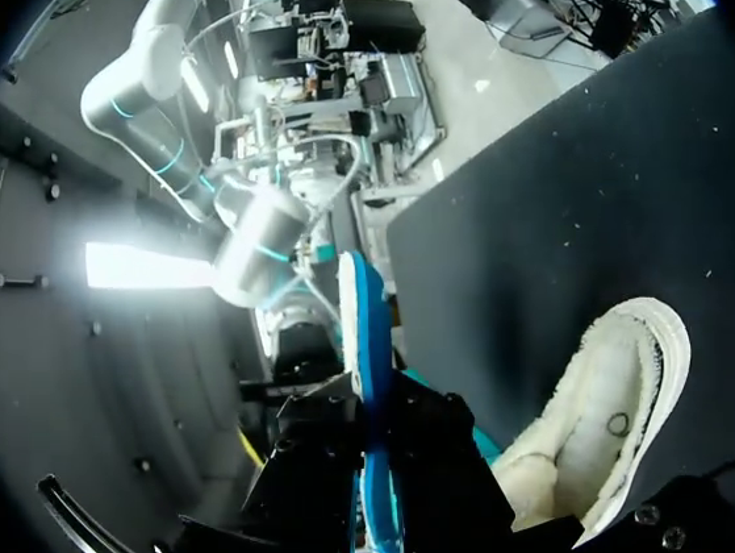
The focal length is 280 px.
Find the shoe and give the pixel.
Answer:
(609, 429)

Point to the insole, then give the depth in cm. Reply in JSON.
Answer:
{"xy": [363, 331], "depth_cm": 9.6}

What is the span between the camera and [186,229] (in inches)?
138.49

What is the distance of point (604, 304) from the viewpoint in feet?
0.471

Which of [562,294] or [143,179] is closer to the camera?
[562,294]

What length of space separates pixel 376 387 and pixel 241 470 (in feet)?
15.113

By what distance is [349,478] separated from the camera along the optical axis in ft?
0.194

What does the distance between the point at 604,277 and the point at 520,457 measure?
5.34 inches

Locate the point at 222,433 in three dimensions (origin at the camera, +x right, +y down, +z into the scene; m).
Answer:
(-2.392, 2.593, 3.600)

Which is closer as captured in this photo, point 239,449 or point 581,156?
point 581,156

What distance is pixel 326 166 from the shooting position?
3.751 metres

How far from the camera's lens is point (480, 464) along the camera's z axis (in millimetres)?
60

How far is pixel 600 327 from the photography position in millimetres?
114

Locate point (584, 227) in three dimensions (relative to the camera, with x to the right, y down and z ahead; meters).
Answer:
(0.156, -0.035, 0.153)

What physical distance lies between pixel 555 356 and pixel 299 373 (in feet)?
0.777

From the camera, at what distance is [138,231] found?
237.2 centimetres

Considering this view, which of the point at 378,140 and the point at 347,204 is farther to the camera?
the point at 378,140

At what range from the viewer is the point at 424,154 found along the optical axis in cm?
188.2

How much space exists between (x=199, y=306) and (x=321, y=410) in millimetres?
4684
